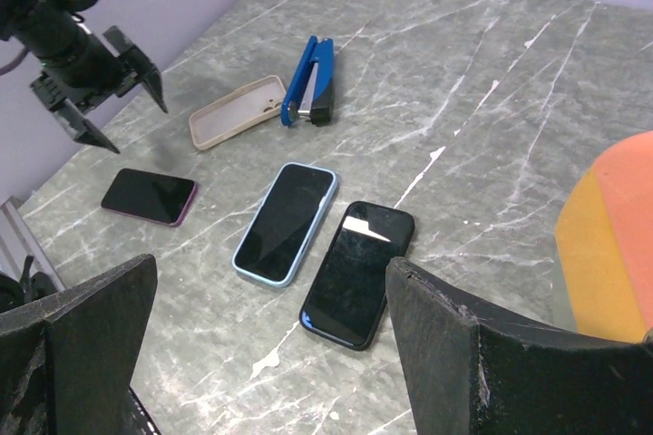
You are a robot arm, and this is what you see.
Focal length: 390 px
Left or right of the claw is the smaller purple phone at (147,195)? left
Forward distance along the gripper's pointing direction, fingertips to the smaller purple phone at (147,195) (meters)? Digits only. 0.30
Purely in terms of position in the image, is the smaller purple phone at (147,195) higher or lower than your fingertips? higher
